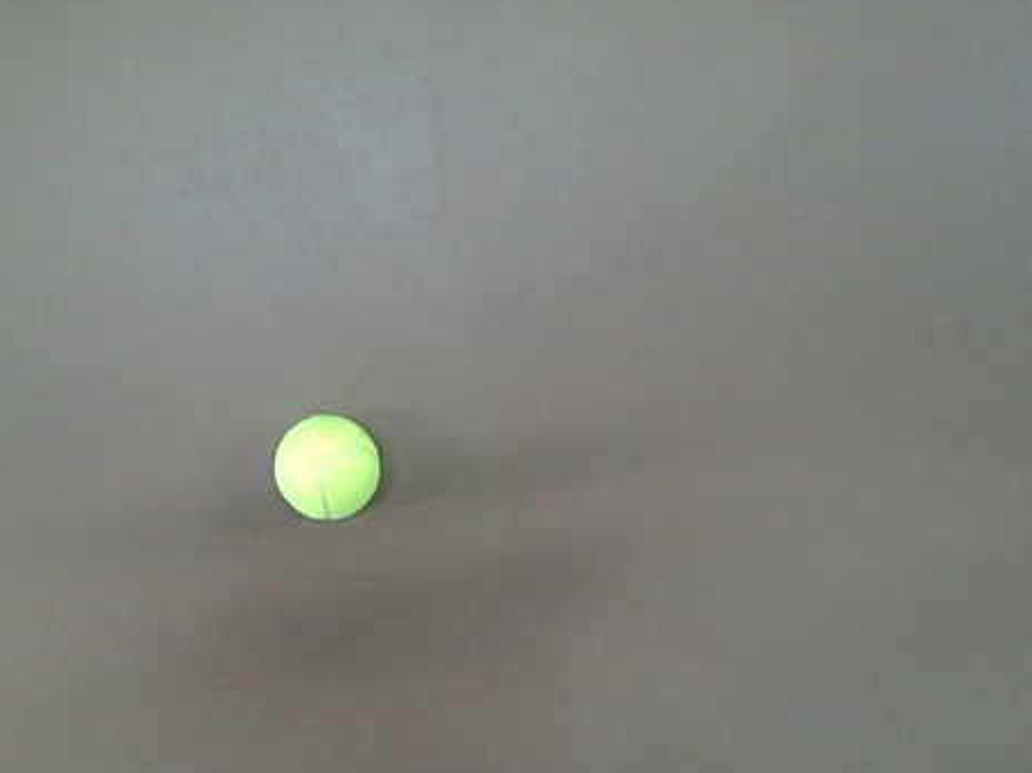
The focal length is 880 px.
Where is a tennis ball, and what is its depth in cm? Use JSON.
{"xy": [330, 463], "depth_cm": 52.8}
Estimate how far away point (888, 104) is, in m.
0.545
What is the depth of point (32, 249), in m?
0.551
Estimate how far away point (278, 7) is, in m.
0.525
